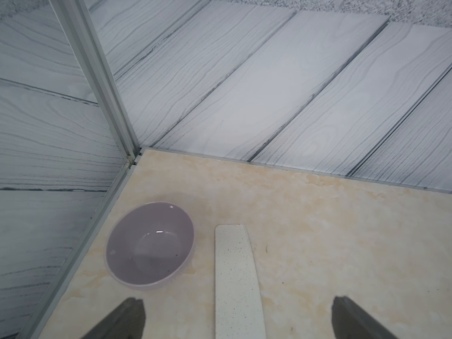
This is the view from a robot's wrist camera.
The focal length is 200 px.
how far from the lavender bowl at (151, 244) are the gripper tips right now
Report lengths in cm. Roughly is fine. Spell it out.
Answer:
Twenty-five centimetres
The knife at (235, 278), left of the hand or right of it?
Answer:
Right
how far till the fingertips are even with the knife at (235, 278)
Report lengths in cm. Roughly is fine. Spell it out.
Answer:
Fourteen centimetres
